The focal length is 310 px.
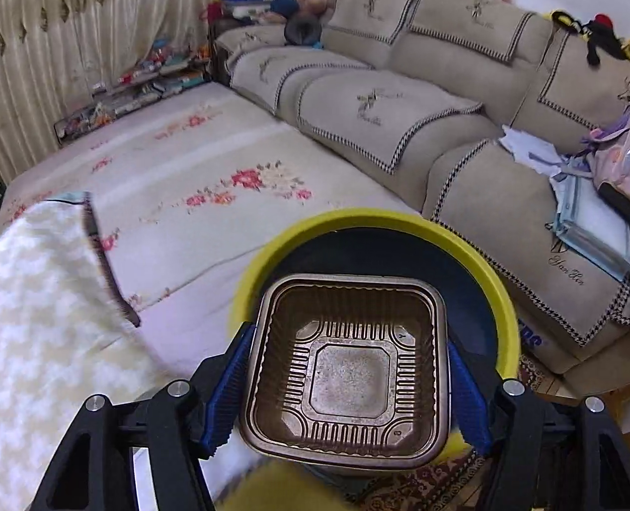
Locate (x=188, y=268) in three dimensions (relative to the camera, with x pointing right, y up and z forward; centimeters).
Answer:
(-36.7, -3.8, 83.3)

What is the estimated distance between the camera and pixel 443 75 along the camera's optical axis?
1117 millimetres

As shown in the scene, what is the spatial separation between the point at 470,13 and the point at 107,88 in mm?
2376

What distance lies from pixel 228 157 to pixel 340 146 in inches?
18.48

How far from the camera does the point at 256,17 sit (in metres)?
1.511

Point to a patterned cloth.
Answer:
[21, 302]

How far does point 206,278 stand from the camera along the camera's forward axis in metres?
0.815

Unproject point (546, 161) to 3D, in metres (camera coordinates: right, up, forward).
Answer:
(0.705, 0.290, 0.708)

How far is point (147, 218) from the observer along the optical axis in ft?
3.202

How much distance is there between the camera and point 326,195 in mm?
1031

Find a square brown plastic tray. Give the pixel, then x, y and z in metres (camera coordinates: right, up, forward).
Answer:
(349,369), at (0.012, -0.043, 0.108)

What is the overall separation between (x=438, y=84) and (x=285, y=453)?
1.471 metres

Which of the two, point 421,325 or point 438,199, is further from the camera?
point 438,199

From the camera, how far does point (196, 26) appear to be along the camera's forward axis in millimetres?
1828

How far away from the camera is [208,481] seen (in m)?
0.111

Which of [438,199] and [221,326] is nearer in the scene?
[221,326]

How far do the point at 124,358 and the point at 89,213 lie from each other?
0.694ft

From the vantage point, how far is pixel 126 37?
1.573 m

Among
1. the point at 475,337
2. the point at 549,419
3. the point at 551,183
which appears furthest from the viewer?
the point at 551,183
